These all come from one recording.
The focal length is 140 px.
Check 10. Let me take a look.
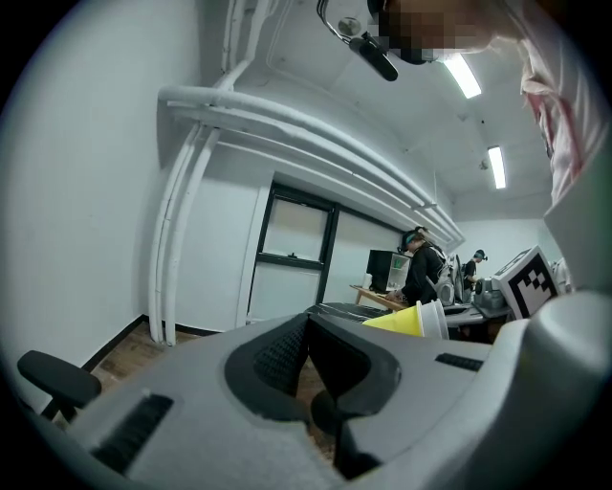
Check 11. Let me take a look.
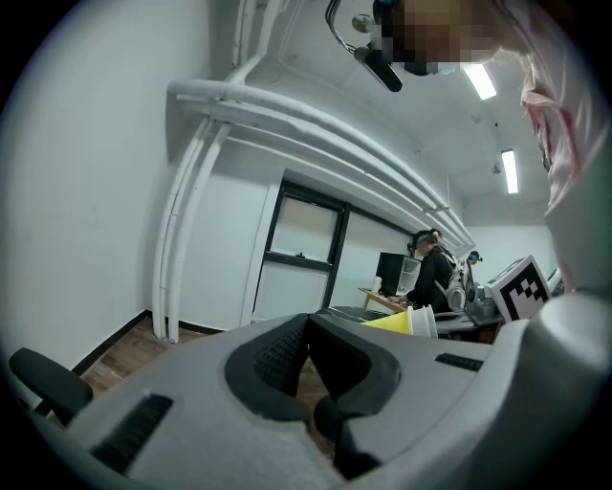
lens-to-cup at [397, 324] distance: 0.14 m
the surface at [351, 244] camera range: 1.95 m
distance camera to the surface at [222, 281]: 1.18 m
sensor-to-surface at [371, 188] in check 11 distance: 1.67 m
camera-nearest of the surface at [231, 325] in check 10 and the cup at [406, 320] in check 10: The cup at [406, 320] in check 10
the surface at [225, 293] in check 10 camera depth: 1.22 m
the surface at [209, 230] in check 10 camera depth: 1.16 m
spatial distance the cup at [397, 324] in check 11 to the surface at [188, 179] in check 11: 1.39 m
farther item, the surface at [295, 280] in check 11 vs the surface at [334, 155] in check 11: The surface at [295, 280] in check 11
